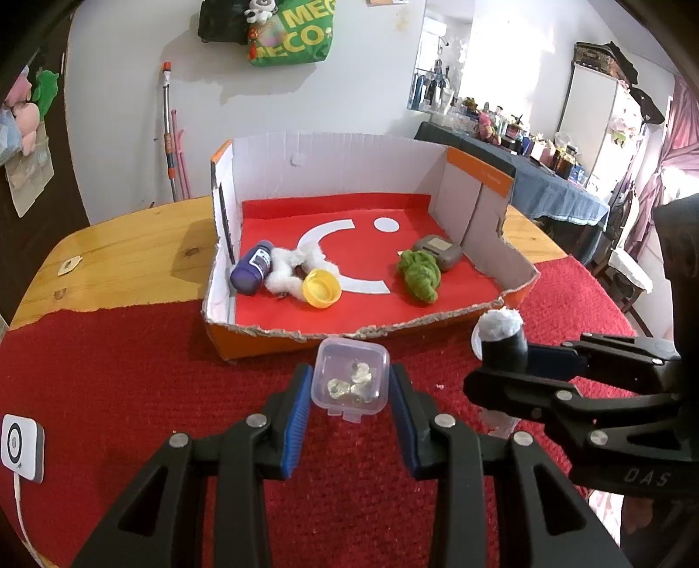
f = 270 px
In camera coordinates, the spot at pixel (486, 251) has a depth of 27.5cm.
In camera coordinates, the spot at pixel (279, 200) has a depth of 30.1cm.
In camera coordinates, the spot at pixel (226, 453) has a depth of 6.1cm.
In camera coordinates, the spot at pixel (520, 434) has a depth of 6.5cm.
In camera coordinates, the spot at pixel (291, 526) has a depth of 10.9cm.
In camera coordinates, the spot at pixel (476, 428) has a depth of 15.9cm.
